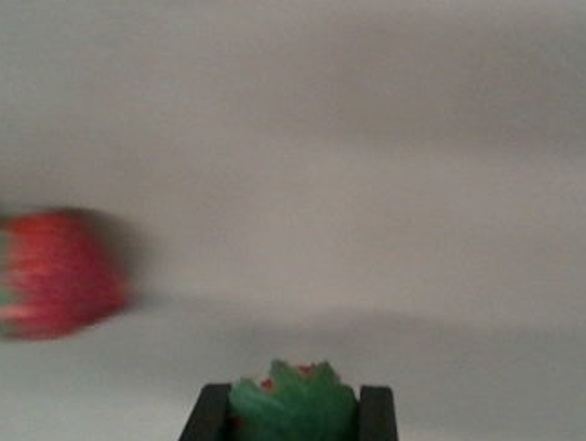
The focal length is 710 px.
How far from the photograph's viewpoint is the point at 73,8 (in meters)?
0.16

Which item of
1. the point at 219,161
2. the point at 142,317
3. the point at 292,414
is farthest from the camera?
the point at 142,317

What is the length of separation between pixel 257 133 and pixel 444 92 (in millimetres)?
46

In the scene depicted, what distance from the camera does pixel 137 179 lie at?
0.587 ft

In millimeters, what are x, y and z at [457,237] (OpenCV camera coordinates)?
(42, 4, 176)

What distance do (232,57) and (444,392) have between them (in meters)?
0.11

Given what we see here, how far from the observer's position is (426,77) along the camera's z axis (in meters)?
0.16

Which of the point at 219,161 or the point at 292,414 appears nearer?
the point at 292,414

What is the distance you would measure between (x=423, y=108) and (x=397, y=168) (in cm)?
1.6

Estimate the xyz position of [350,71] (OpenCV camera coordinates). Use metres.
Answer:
(0.013, -0.034, 0.161)

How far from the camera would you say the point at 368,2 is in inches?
6.05

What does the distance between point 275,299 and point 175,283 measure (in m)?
0.03

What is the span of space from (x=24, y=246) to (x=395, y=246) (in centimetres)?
8.8

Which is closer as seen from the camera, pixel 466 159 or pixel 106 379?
pixel 466 159

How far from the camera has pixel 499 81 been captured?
15.8 centimetres

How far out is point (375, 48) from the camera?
0.16m

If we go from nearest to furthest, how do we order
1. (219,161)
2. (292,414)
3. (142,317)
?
(292,414) → (219,161) → (142,317)

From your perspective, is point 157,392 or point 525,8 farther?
point 157,392

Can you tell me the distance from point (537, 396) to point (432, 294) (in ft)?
0.14

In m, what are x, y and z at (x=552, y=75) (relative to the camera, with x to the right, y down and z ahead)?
(0.060, -0.033, 0.156)

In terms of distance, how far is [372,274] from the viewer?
7.20 inches

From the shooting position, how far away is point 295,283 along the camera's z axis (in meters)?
0.19

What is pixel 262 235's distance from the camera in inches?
7.15
